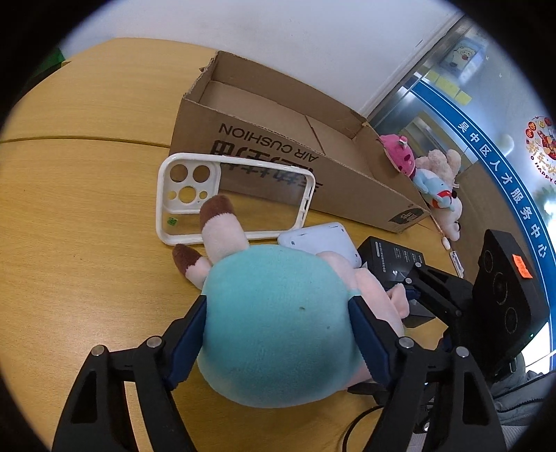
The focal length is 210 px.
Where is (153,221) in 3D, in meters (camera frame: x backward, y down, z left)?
(-0.161, -0.017, 0.109)

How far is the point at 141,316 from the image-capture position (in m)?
0.123

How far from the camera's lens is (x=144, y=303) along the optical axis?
129 mm

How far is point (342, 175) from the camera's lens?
0.209 m

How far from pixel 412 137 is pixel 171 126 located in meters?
1.090

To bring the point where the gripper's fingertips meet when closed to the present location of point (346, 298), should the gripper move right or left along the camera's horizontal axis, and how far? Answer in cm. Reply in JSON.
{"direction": "right", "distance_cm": 3.6}

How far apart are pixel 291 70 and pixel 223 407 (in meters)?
1.099

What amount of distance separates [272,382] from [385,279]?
181 millimetres

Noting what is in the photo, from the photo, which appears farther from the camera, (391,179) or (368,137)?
(368,137)

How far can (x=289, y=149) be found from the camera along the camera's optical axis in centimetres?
17.2

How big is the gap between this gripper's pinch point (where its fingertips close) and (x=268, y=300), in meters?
0.039

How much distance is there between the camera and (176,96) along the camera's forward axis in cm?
26.9

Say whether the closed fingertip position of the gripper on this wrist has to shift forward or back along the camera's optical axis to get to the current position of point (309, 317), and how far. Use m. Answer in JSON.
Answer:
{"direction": "back", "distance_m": 0.040}

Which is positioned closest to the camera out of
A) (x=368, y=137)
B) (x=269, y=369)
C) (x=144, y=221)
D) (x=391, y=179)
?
(x=269, y=369)

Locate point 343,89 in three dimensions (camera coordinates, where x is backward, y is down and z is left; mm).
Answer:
(-857, -777, -329)

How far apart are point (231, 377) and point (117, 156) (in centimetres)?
23.2

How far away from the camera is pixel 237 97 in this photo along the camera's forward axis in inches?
13.51

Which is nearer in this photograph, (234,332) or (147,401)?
(147,401)

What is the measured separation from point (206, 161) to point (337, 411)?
0.814ft

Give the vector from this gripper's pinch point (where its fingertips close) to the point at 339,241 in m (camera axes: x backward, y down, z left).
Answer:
(-0.101, -0.034, -0.067)

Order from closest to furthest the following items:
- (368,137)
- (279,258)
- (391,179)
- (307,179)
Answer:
(279,258), (307,179), (391,179), (368,137)

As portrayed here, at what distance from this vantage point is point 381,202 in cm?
26.8

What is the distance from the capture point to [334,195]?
24.0 centimetres

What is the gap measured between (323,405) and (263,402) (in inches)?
4.30

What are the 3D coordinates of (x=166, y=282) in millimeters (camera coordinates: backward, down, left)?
(-145, 32, 86)

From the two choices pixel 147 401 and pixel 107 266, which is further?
pixel 107 266

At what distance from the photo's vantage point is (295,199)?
0.698 feet
